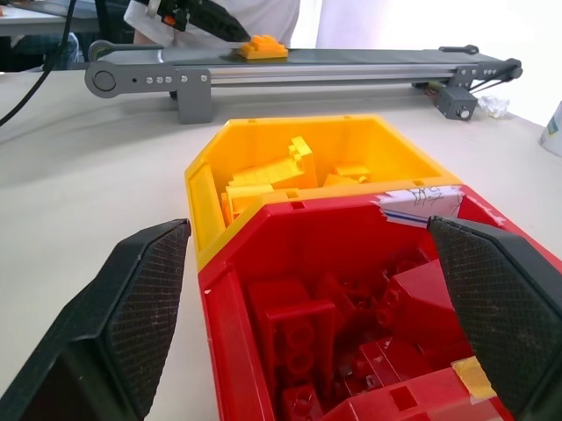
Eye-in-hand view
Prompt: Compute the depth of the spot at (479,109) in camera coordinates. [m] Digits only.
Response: 0.601

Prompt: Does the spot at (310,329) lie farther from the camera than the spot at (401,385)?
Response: yes

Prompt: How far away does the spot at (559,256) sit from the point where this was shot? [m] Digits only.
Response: 0.287

